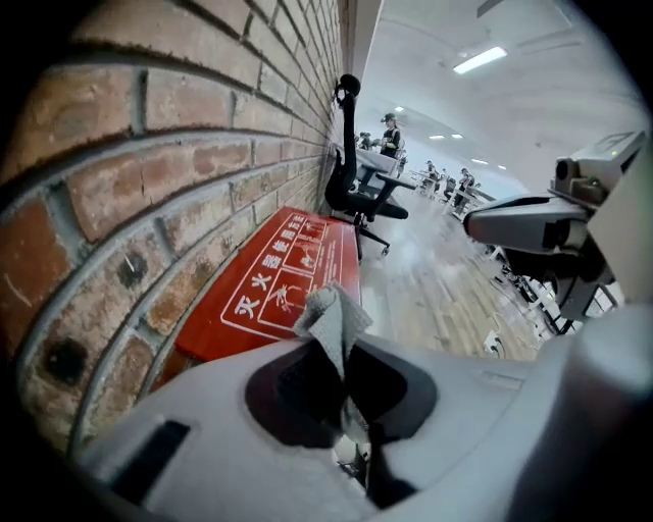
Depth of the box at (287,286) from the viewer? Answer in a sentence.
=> That's 19 centimetres.
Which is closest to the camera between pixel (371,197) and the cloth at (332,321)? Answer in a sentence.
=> The cloth at (332,321) is nearer the lens.
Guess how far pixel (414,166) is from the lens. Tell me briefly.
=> Approximately 398 centimetres.
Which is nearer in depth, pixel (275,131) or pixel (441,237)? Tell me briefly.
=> Should be pixel (275,131).
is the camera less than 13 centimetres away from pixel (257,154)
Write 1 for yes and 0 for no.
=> 0
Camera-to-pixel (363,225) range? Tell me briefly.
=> Estimated at 127 centimetres.
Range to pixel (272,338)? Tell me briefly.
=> Looks like 14 centimetres.
